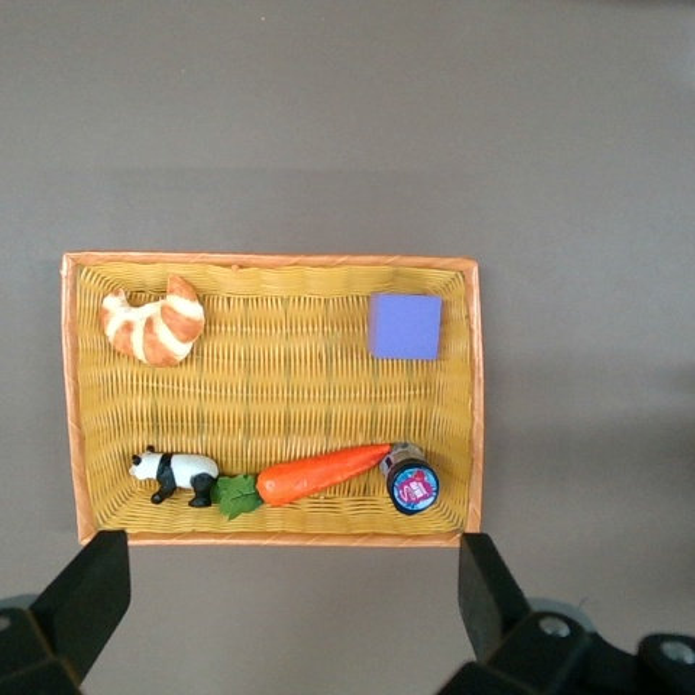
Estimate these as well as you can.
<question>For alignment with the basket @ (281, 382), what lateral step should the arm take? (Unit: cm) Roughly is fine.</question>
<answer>Left 4 cm.</answer>
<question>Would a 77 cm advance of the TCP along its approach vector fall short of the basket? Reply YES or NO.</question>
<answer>NO.</answer>
